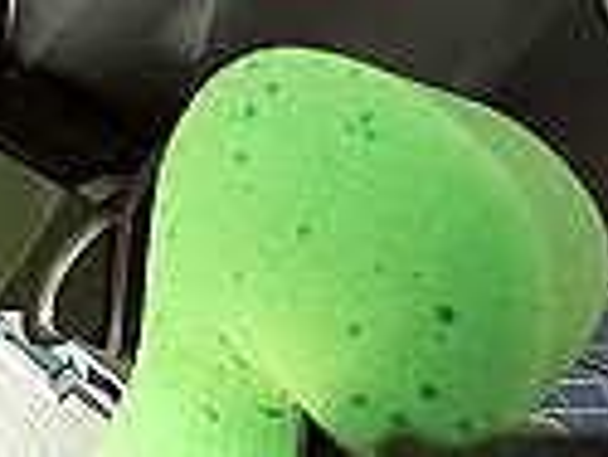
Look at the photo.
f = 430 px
Please estimate how far the spot at pixel x=605, y=201 lies from the spot at pixel x=556, y=128. [inches] about 1.4 inches
Please estimate how far the spot at pixel x=94, y=41 lies from the spot at pixel x=260, y=26. [inches] about 5.7 inches
Please estimate how far the spot at pixel x=41, y=415 lies from the spot at pixel x=459, y=60. [inches] about 42.8 inches
depth from camera for the spot at pixel x=41, y=415
[inches] about 35.3 inches
